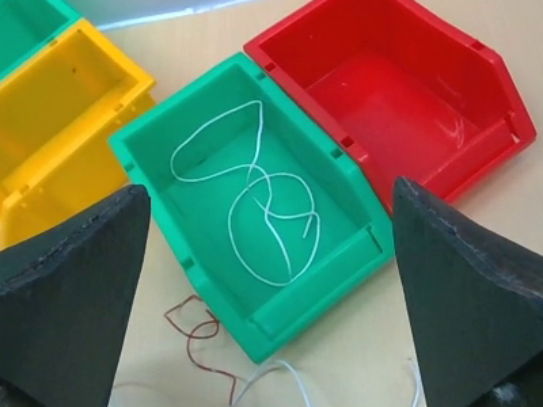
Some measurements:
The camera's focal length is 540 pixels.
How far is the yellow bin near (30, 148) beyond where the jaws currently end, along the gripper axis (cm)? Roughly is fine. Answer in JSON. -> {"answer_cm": 22}
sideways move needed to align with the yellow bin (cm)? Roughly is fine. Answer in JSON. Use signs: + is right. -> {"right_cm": -23}
